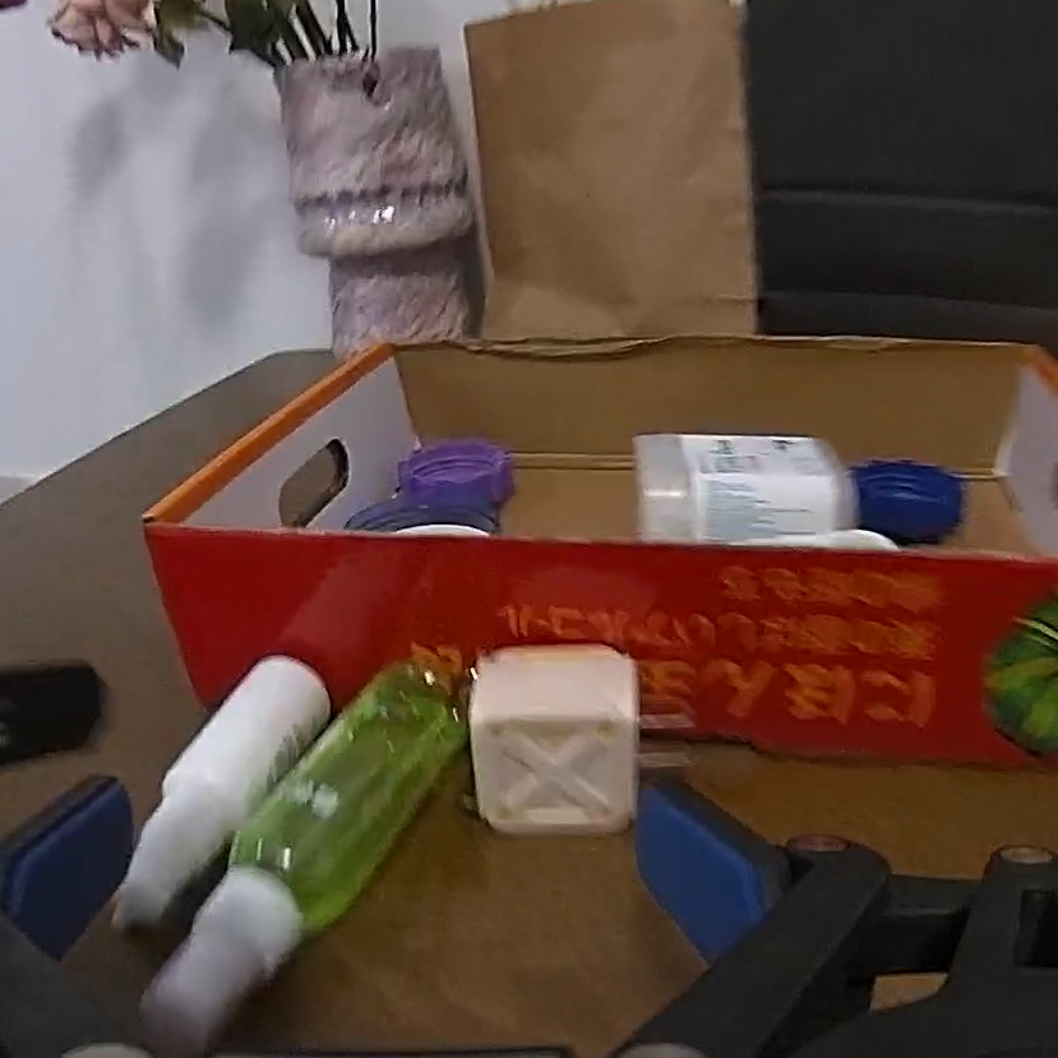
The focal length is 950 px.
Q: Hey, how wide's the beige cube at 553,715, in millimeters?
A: 42 millimeters.
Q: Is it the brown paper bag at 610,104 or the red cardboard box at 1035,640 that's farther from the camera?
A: The brown paper bag.
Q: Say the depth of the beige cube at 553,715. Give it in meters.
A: 0.230 meters.
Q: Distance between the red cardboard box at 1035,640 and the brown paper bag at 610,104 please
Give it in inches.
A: 19.1 inches.
